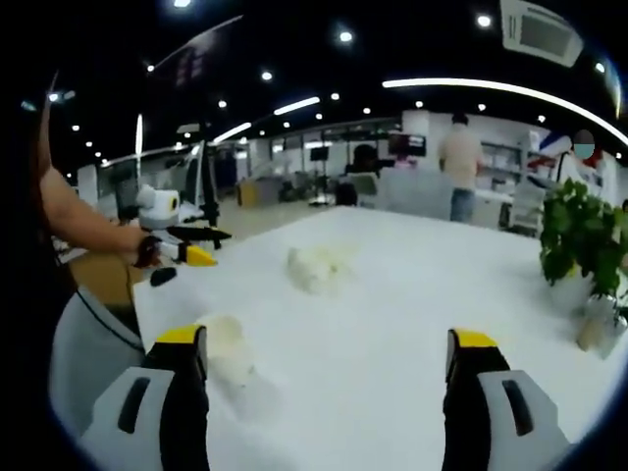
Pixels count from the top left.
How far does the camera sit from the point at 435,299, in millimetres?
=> about 387 millimetres
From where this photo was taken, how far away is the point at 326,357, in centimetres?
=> about 27.8 centimetres
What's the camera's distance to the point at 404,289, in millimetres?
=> about 436 millimetres
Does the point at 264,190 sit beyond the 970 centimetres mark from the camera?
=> no
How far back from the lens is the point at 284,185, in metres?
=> about 5.943 metres
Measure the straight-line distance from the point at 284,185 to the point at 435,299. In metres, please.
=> about 5.974 metres
